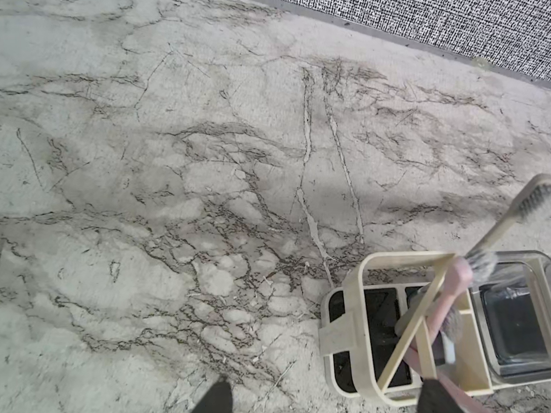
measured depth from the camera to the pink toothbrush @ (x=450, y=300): 178 mm.
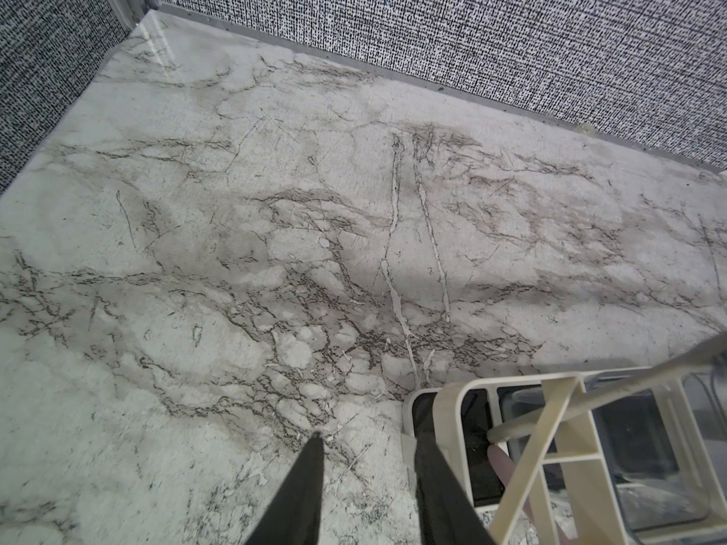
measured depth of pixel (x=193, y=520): 202 mm.
